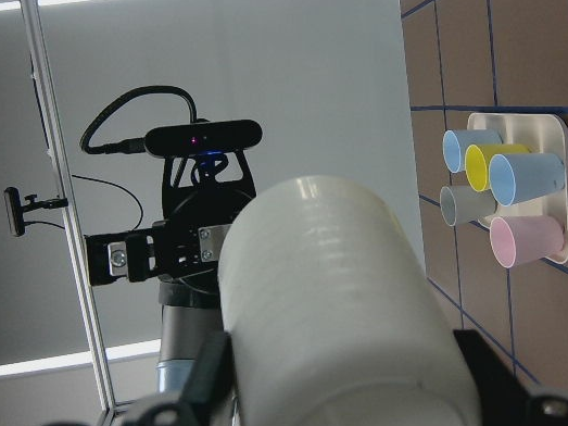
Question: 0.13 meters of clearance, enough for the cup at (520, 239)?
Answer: Yes

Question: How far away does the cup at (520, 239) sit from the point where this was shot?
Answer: The depth is 0.716 meters.

